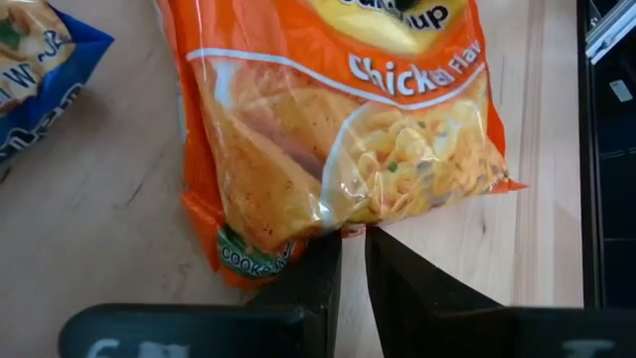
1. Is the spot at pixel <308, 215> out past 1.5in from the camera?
yes
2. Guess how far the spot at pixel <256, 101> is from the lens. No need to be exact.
9cm
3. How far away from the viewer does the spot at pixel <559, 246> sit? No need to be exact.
19cm
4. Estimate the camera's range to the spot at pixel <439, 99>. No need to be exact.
11cm
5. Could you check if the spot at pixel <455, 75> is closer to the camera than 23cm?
yes
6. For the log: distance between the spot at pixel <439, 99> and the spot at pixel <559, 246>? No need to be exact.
15cm
